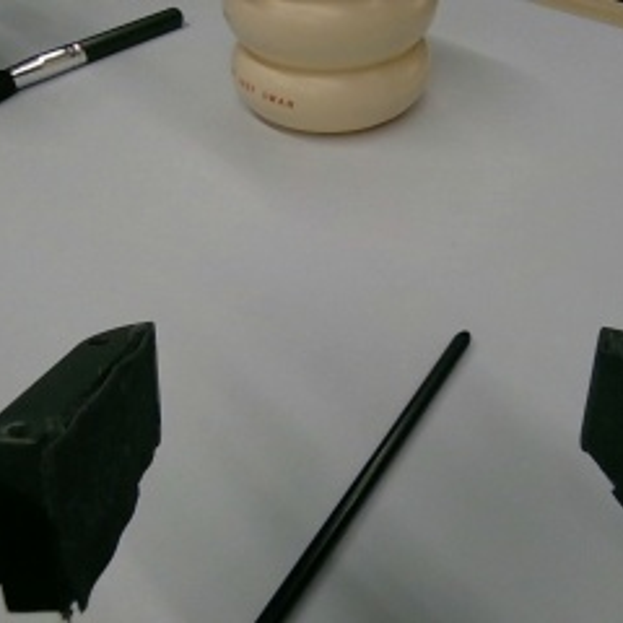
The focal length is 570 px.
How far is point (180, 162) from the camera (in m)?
0.28
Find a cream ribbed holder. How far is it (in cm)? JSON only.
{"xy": [330, 55], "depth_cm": 24.6}
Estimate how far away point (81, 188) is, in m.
0.27
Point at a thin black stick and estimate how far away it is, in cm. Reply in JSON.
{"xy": [323, 543], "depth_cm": 15.3}
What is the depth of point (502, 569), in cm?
14.7
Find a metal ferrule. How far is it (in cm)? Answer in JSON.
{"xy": [63, 58], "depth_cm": 34.2}
